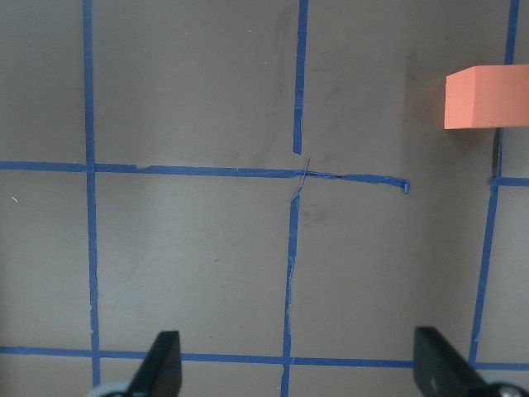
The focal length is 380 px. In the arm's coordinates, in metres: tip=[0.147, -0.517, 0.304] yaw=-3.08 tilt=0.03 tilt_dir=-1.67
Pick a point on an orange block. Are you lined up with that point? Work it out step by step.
Orange block: pixel (488, 97)
Spot straight below the gripper: (277, 228)
Error right in the image ≈ 0.212 m
Error up in the image ≈ 0.137 m
Image right, in the arm's axes = (cos(yaw), sin(yaw)) = (cos(-3.08), sin(-3.08)) = (-0.998, -0.062)
Image up, in the arm's axes = (-sin(yaw), cos(yaw)) = (0.062, -0.998)
Move = error right * image right + error up * image up = 0.212 * (-0.998, -0.062) + 0.137 * (0.062, -0.998) = (-0.203, -0.150) m
Goal = tip + move = (0.147, -0.517) + (-0.203, -0.150) = (-0.056, -0.667) m
Distance to move = sqrt((-0.203)^2 + (-0.150)^2) = 0.252 m
Lined up (within 0.02 m)? 0.252 >= 0.02, so no
